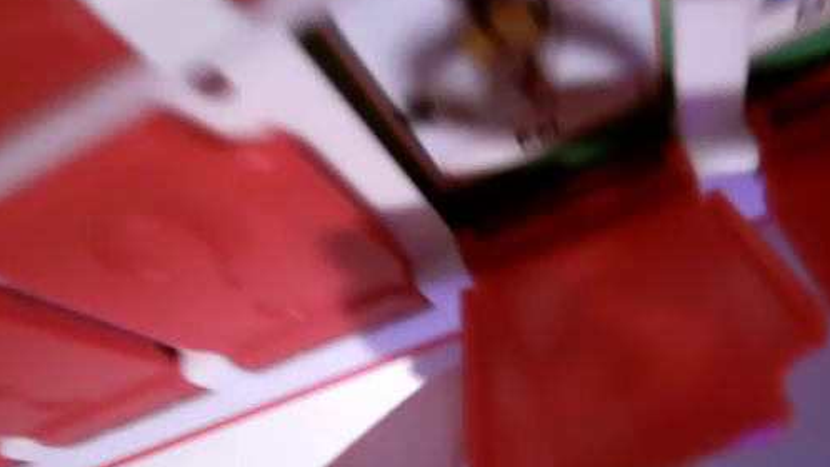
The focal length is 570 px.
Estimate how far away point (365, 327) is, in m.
0.07
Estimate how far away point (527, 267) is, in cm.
6.3
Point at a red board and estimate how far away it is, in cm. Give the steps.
Position in the image: (190, 239)
Opposite edges: (28, 185), (421, 296)
Span in pixels = √((421 − 28)² + (296 − 185)²) = 408 px
Real span ≈ 3.6 cm
Depth = focal length × real span / span in pixels = 570 × 3.6 / 408 = 5.0 cm
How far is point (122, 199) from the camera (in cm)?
4.4
